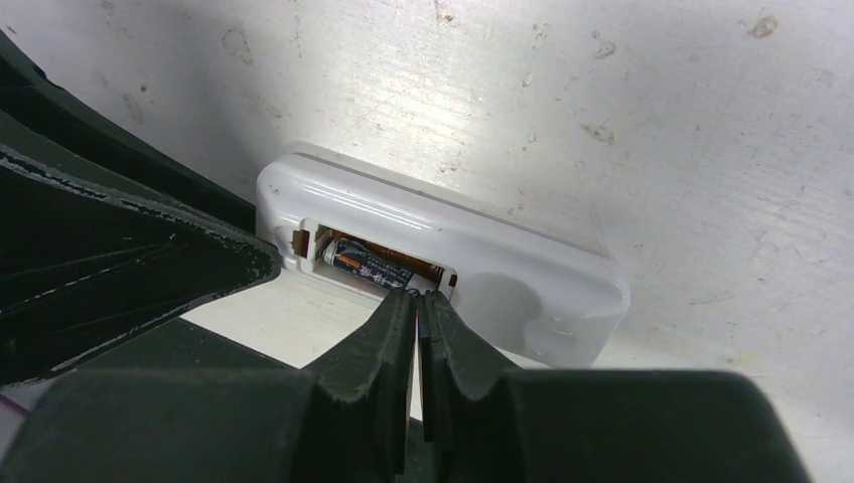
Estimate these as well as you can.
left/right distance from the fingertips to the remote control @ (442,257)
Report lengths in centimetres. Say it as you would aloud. right by one centimetre
